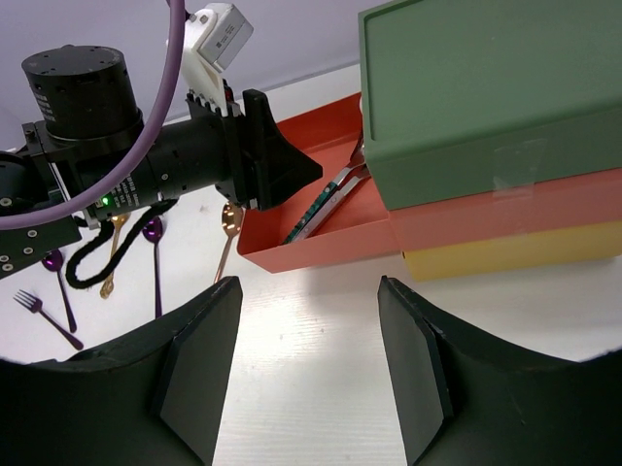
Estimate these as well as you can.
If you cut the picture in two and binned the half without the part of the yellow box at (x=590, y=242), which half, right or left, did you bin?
Left.
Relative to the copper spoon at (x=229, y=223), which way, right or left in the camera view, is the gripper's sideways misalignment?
Right.
